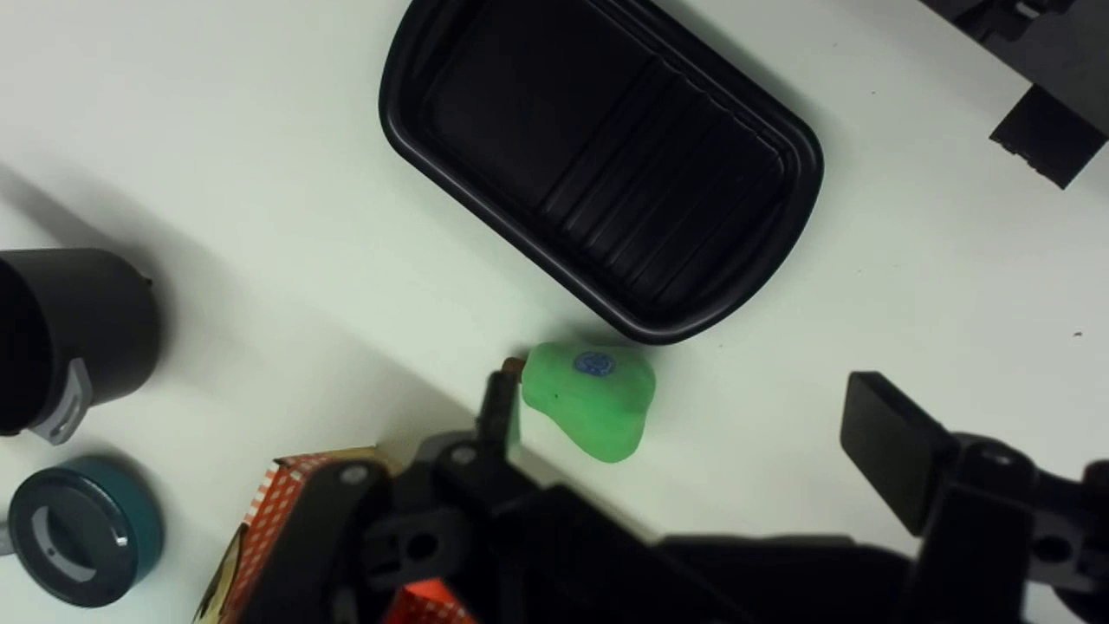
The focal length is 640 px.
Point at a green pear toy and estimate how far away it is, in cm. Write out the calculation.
Location: (593, 398)
Edge pixels: (572, 441), (599, 345)
Size in the image = √((599 - 572)² + (441 - 345)²) = 100 px
Real size ≈ 6.0 cm
Depth = focal length × real size / size in the image = 640 × 6.0 / 100 = 38.4 cm
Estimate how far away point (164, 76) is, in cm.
43.5
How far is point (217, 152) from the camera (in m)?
0.438
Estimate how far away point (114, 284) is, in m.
0.425
